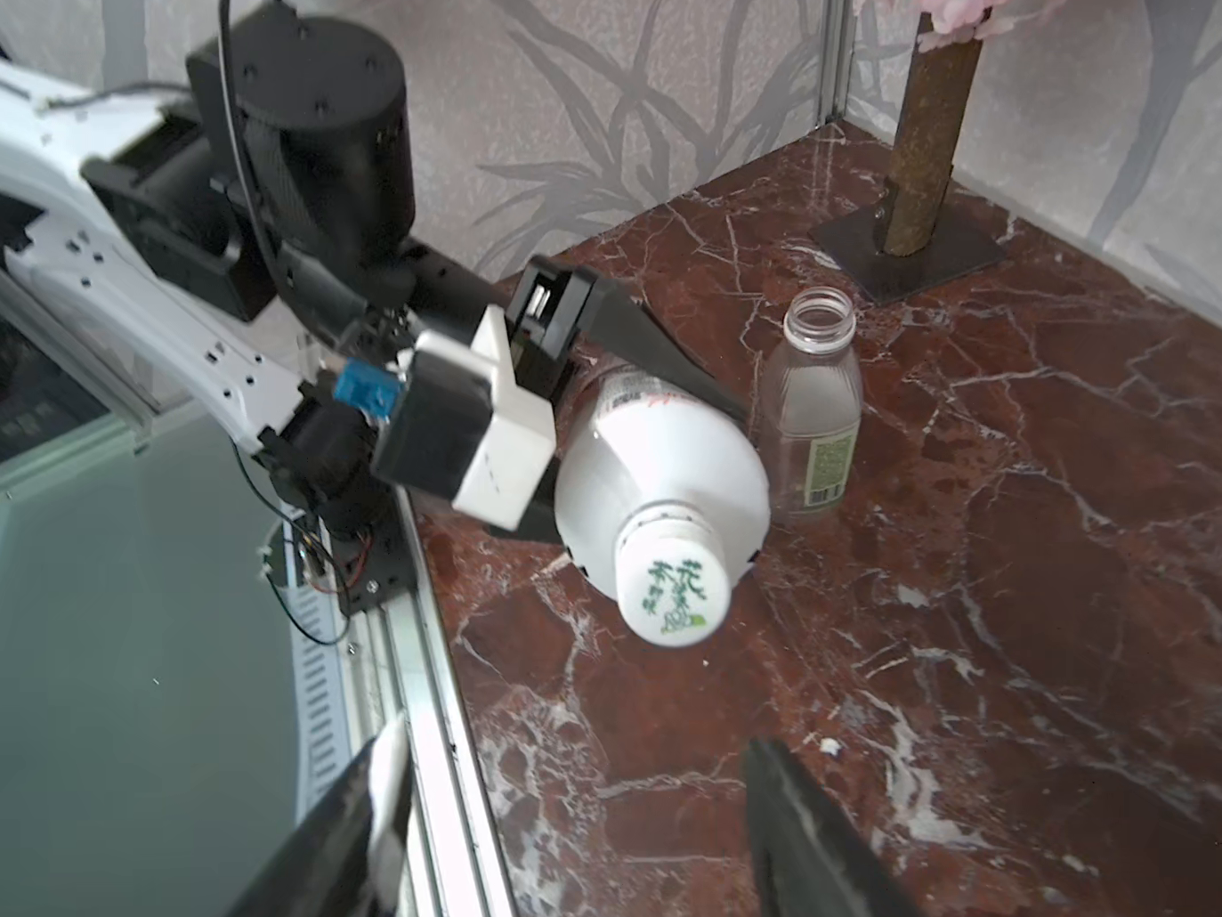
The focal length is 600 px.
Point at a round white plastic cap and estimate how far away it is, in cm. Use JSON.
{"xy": [675, 589], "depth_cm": 15.4}
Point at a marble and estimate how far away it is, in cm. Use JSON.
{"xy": [1102, 627], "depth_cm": 40.4}
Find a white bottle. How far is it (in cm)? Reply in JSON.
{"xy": [663, 482], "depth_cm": 18.5}
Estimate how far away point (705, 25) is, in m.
0.75
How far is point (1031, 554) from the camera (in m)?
0.44
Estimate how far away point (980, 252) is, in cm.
62.2
